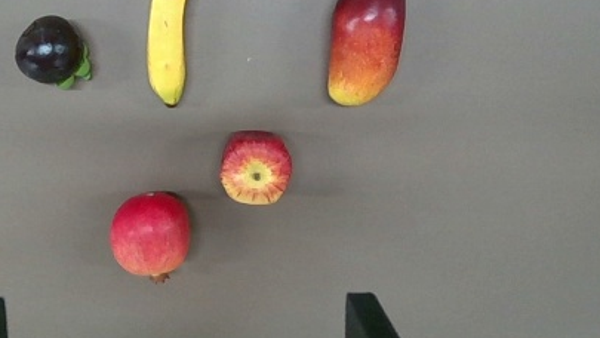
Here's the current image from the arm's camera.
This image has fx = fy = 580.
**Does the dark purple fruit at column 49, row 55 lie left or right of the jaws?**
left

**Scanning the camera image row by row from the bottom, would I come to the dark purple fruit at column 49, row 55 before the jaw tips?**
no

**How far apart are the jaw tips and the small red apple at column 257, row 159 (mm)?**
352 millimeters

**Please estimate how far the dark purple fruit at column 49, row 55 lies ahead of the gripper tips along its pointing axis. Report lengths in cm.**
34.9 centimeters

